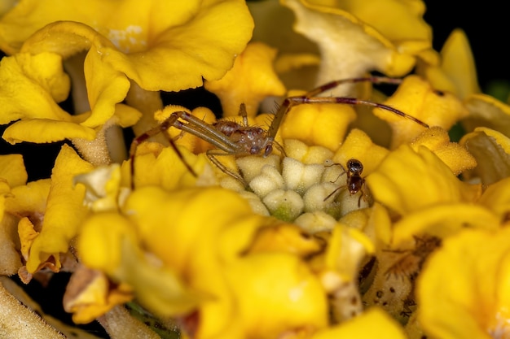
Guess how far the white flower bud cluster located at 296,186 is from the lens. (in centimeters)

roughly 7.2 cm

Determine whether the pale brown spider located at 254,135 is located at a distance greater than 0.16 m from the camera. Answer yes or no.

no

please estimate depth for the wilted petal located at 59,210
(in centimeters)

roughly 6.8 cm

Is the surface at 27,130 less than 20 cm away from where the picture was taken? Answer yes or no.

yes

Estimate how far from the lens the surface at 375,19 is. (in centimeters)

roughly 8.4 cm

